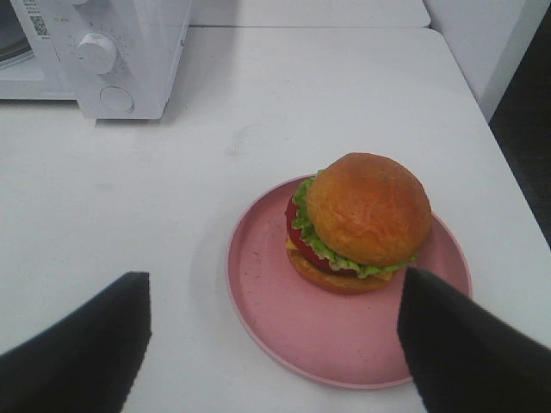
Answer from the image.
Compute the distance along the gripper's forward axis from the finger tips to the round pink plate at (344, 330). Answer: 19.1 cm
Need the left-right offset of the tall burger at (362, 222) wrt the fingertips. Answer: 6.9 cm right
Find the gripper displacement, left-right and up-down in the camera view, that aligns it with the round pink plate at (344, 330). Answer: 6.2 cm right / 16.6 cm down
